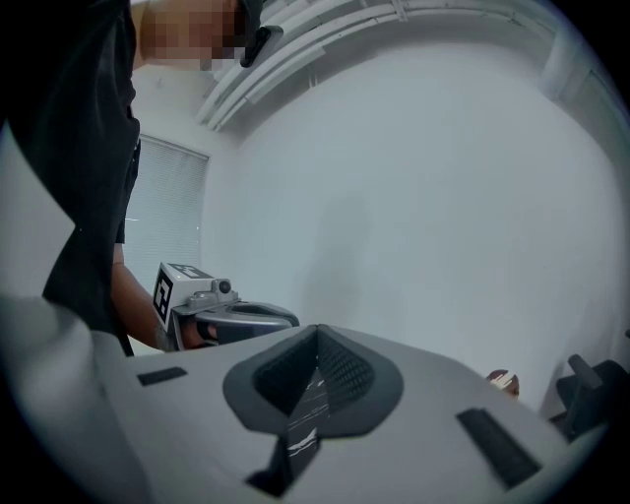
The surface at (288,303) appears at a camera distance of 35.3 inches.
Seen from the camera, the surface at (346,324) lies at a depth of 27.4 inches.
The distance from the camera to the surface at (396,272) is 23.2 inches.
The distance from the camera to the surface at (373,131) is 25.2 inches.
